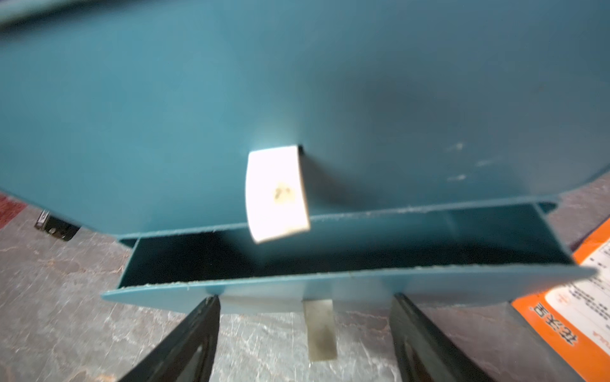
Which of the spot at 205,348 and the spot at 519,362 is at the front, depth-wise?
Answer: The nearer to the camera, of the spot at 205,348 and the spot at 519,362, is the spot at 205,348.
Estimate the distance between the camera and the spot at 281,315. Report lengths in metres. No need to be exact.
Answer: The spot at 281,315 sits 0.21 meters from the camera.
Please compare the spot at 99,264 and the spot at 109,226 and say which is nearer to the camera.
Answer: Of the spot at 99,264 and the spot at 109,226, the camera is closer to the spot at 109,226.
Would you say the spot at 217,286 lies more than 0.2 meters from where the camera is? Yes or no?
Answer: no
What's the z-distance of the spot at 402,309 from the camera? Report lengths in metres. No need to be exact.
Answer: Along the camera's viewing axis, the spot at 402,309 is 0.08 meters out.
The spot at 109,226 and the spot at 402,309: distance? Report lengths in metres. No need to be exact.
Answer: In the real scene, the spot at 109,226 and the spot at 402,309 are separated by 0.12 meters, point to point.
